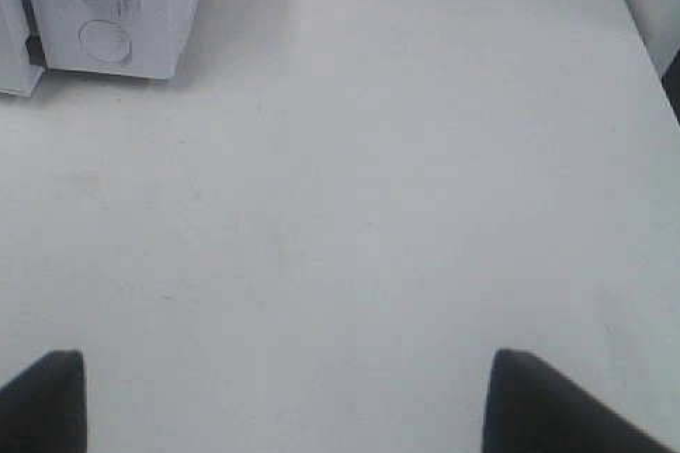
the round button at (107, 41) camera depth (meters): 0.494
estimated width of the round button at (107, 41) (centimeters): 3.4
